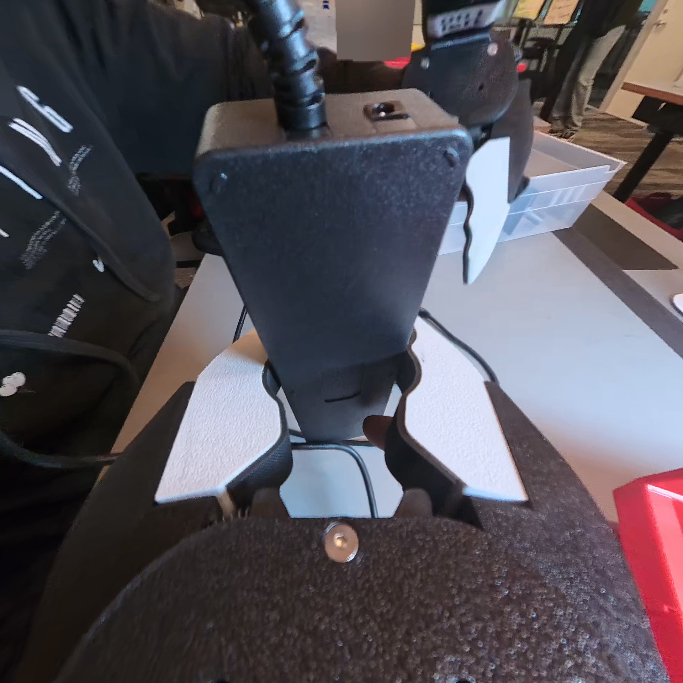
What's the camera depth reading for the black usb hub at pixel (x=325, y=258)?
a) 6.2 cm
b) 10.4 cm
Answer:
a)
Check: the surface at (x=118, y=412) nearer than 60 cm to camera?
a) Yes
b) No
Answer:
a)
Determine whether the surface at (x=296, y=401) is positioned at a distance of less than 7.8 cm from the camera.
a) No
b) Yes
Answer:
a)
Tell me by how much the surface at (x=625, y=131) is farther from the camera than the surface at (x=147, y=230).
a) 156.9 cm
b) 325.9 cm
Answer:
b)
Depth of the surface at (x=526, y=444) from the viewer?
a) 1.9 cm
b) 7.1 cm
c) 3.7 cm
Answer:
b)
Estimate how far from the lens the surface at (x=96, y=386) is.
a) 84.3 cm
b) 25.2 cm
c) 46.1 cm
Answer:
b)
what is distance of the surface at (x=246, y=466) to the camera
a) 6.6 cm
b) 3.1 cm
c) 1.5 cm
d) 0.7 cm
Answer:
a)
